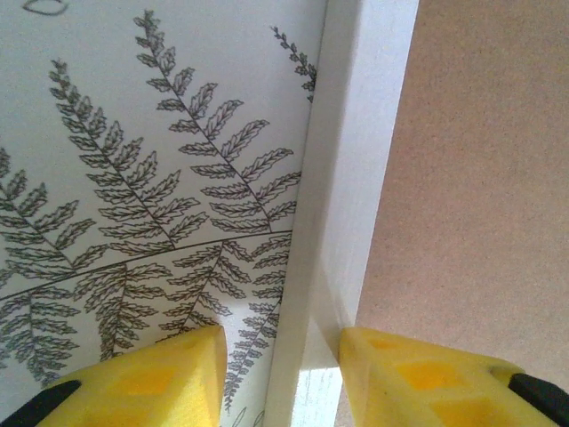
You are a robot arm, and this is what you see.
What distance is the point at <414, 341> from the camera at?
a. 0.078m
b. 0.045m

a

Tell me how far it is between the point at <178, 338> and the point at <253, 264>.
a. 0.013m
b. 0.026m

b

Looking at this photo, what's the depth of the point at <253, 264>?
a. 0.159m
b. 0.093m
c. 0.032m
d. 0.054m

b

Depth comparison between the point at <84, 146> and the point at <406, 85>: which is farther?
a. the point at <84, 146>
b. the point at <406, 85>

b

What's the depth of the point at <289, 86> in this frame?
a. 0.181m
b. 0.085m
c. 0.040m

b

